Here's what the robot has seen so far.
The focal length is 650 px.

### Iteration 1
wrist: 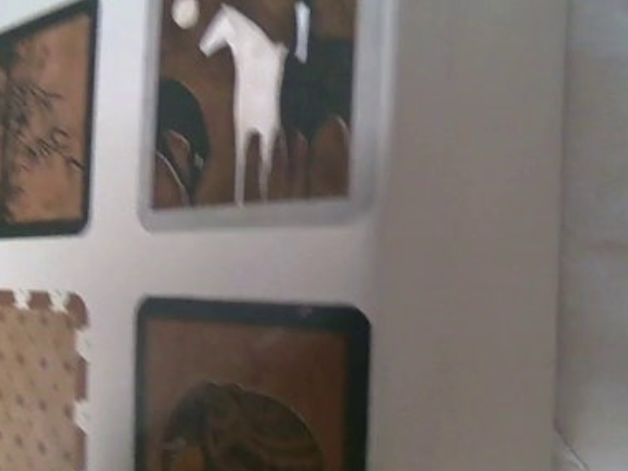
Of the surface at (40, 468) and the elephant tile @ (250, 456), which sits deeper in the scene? the surface at (40, 468)

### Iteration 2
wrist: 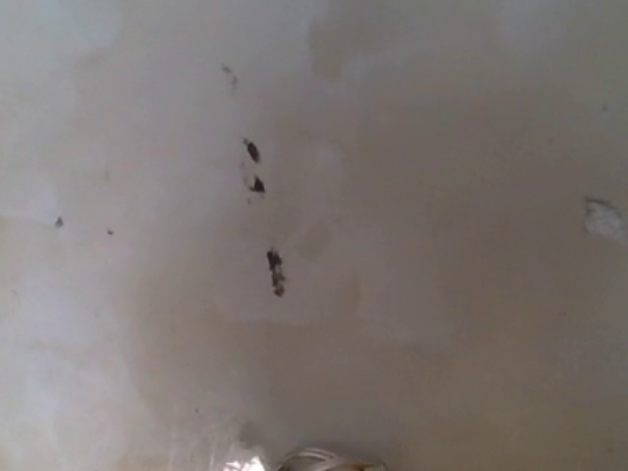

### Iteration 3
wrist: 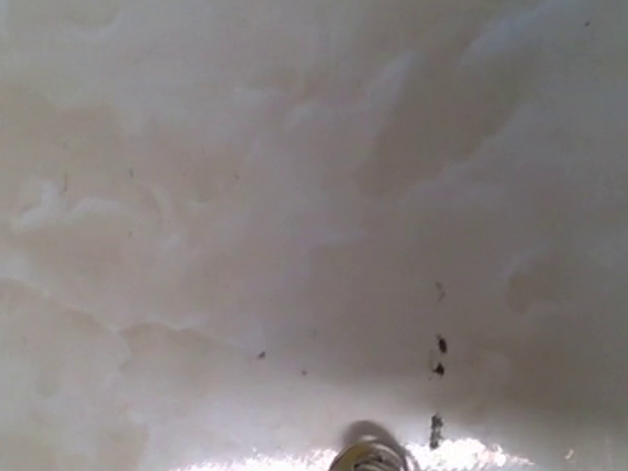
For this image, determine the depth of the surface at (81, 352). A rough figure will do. approx. 13 cm
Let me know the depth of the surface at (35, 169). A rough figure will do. approx. 12 cm
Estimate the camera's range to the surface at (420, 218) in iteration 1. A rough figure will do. approx. 8 cm
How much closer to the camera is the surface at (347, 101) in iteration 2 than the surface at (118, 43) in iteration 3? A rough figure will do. 4 cm

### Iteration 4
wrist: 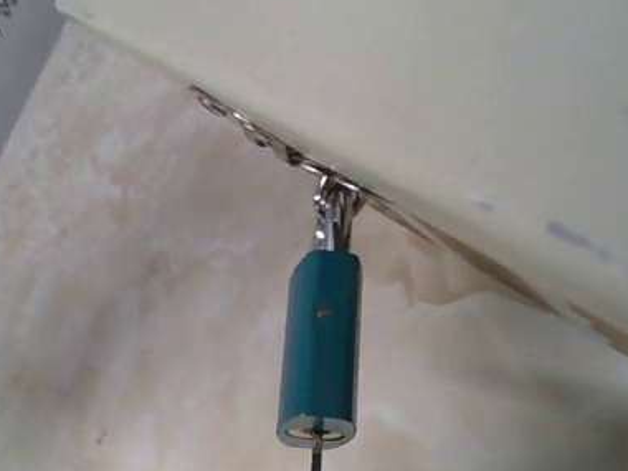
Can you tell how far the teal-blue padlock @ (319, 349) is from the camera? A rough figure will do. approx. 9 cm
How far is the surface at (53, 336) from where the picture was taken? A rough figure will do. approx. 30 cm
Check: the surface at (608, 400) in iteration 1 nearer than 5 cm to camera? no

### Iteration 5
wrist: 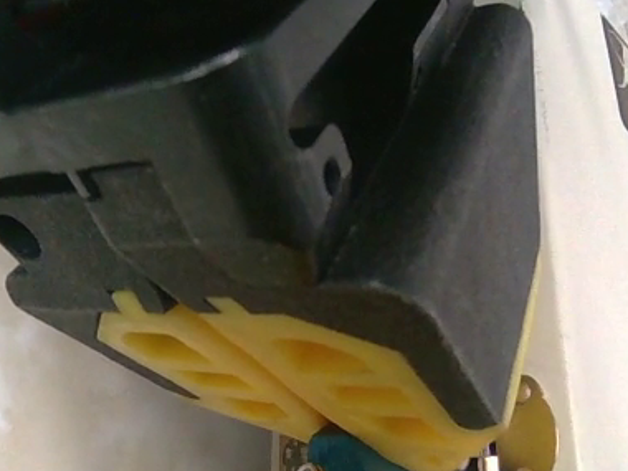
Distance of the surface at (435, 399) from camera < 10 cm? yes

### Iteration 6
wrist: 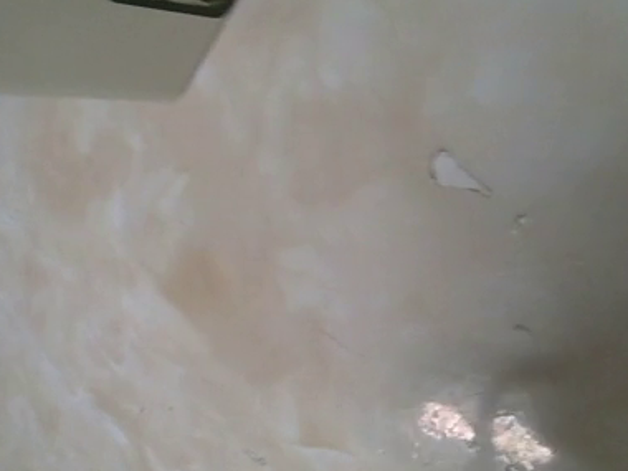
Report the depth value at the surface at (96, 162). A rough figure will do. approx. 19 cm
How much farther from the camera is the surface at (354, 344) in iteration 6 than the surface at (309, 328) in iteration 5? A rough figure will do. 7 cm
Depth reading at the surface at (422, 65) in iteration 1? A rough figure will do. approx. 8 cm
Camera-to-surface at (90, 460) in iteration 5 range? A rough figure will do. approx. 16 cm
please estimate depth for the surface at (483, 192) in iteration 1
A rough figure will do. approx. 10 cm
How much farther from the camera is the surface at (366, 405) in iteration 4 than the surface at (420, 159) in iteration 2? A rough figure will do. 7 cm
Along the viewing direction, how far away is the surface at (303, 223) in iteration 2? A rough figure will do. approx. 8 cm
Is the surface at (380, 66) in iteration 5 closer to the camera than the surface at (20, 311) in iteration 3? yes
